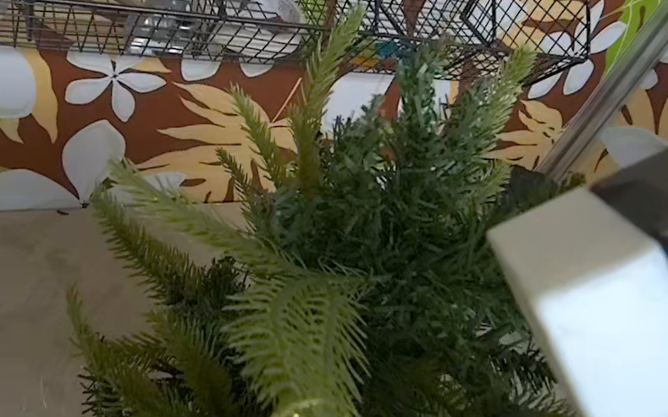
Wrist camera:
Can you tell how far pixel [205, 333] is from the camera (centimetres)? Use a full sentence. The depth of pixel [205, 333] is 26.0 centimetres.
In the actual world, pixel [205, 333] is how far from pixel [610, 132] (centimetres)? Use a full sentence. The real-world distance between pixel [205, 333] and pixel [610, 132] is approximately 82.5 centimetres.
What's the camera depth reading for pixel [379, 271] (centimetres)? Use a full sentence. Judging by eye, pixel [379, 271] is 23.7 centimetres from the camera.
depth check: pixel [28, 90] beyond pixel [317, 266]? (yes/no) Yes
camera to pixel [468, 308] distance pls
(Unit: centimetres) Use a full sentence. Pixel [468, 308] is at a depth of 23.0 centimetres.
